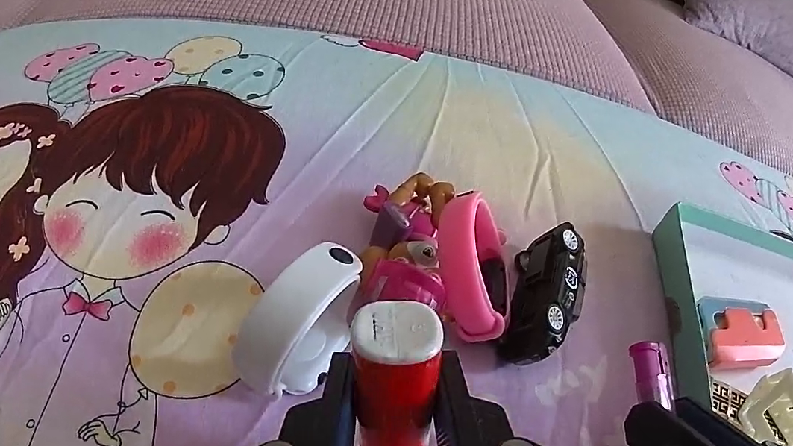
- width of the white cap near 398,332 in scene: 2.0 centimeters
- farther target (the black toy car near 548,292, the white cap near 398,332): the black toy car
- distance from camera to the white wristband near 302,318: 14.8 centimeters
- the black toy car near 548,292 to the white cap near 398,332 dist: 11.0 centimeters
